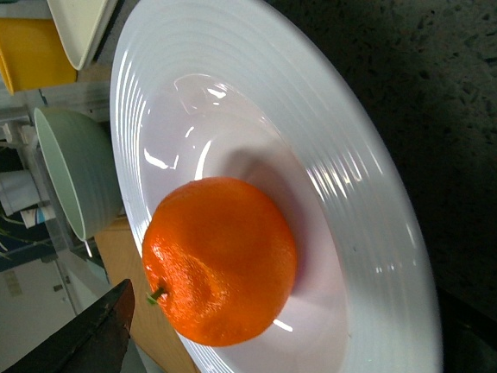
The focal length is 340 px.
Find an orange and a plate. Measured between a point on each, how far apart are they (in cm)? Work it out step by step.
Orange: pixel (220, 250), depth ≈ 12.6 cm
Plate: pixel (368, 298), depth ≈ 9.2 cm
Difference across the image ≈ 4.3 cm
Depth difference = 12.6 - 9.2 = 3.4 cm
Total distance = sqrt(difference across the image^2 + depth difference^2) = sqrt(4.3^2 + 3.4^2) = 5.5 cm
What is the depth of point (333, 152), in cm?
8.4
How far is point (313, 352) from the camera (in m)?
0.15
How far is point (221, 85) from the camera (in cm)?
12.6
